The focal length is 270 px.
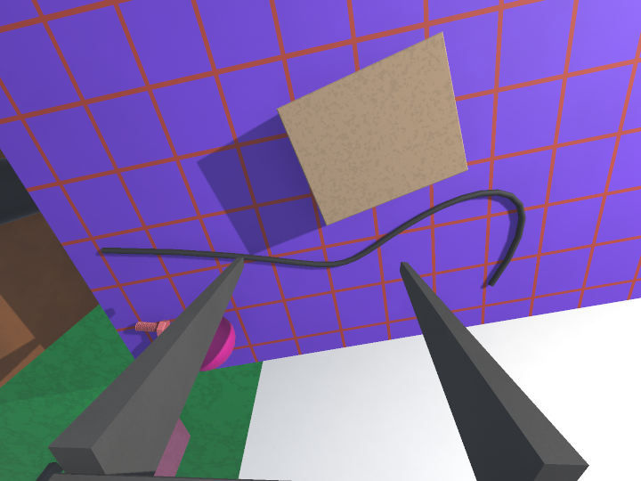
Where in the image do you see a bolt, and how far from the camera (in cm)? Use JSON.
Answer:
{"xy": [152, 326], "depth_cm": 29.3}

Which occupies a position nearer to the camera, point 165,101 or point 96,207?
point 165,101

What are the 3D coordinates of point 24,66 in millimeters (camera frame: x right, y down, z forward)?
(-226, -133, 206)

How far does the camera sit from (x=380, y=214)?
0.852 feet

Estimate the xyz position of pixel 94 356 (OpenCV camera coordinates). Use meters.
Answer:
(-1.027, 0.528, 1.226)

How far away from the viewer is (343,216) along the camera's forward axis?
0.215 metres

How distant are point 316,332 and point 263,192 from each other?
6.80 inches

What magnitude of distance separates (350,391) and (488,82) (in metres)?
0.664

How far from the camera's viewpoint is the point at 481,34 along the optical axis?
0.205 m

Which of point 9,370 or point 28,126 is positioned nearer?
point 28,126

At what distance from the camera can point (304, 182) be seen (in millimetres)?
246

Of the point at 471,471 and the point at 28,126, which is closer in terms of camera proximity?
the point at 28,126

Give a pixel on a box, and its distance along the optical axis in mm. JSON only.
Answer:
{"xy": [378, 131], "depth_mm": 190}

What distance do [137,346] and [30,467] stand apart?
7.299 ft

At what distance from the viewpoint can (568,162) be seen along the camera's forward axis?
0.803ft

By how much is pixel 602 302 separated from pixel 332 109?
14.75 inches

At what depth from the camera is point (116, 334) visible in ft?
3.866

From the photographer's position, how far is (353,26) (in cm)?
20.1

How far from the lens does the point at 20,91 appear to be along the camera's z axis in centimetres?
21.2
